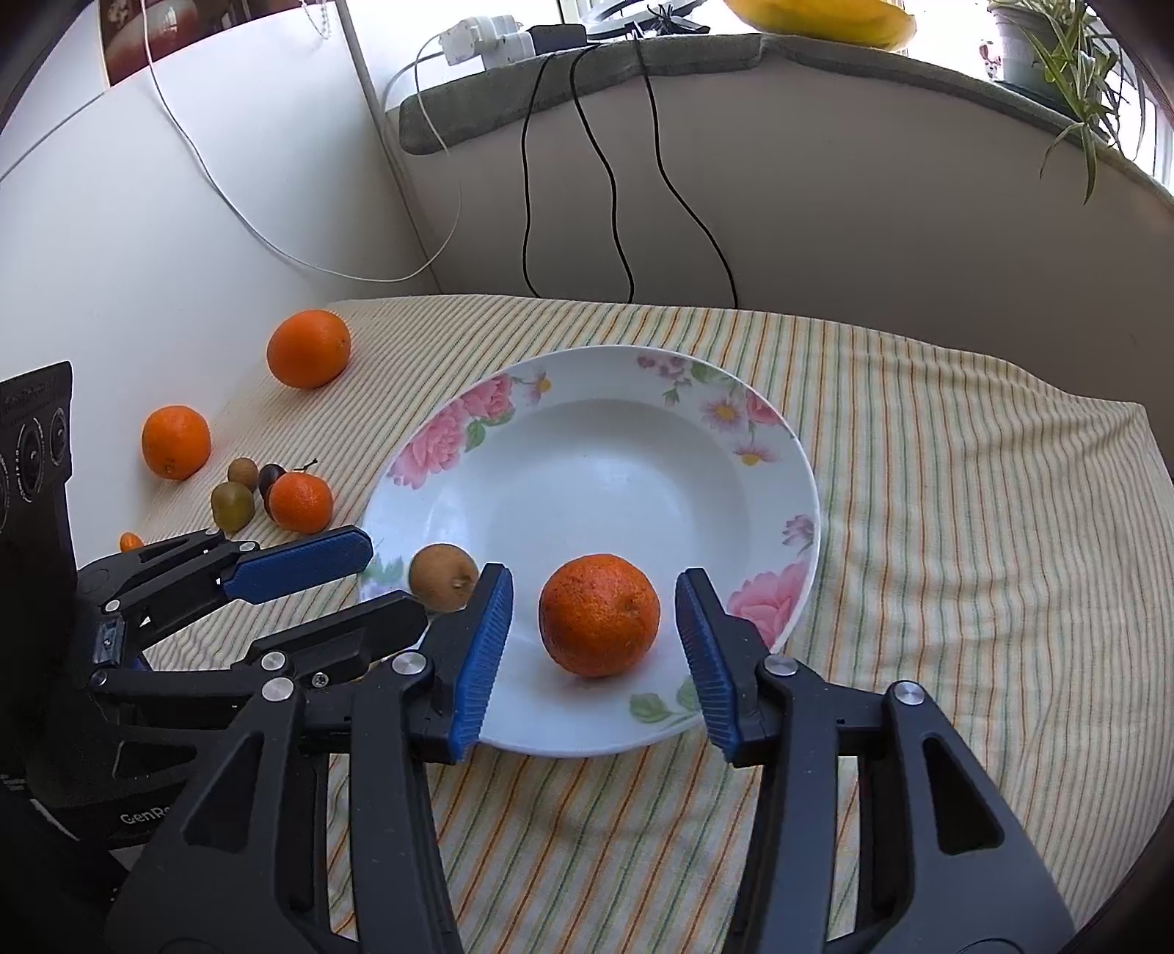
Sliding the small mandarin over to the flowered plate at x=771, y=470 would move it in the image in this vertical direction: up.
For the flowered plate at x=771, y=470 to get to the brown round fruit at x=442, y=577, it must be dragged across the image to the left.
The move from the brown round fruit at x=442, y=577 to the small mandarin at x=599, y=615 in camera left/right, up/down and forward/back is 5 centimeters right, 0 centimeters down and 3 centimeters back.
